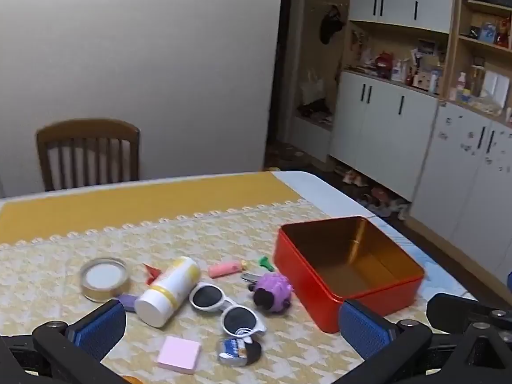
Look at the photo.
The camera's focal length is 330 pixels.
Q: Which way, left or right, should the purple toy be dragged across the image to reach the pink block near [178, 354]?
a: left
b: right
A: a
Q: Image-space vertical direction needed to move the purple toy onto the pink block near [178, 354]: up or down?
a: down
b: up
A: a
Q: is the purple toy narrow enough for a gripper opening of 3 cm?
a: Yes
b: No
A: b
